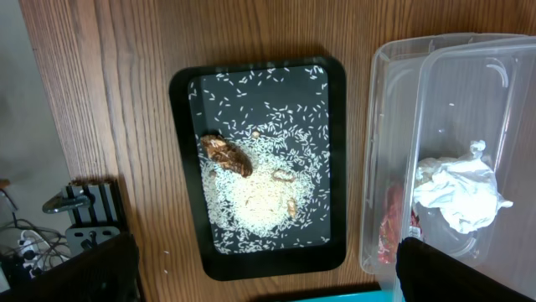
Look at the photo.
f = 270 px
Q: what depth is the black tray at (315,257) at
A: 39.4 cm.
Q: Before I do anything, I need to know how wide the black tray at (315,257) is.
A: 20.6 cm.
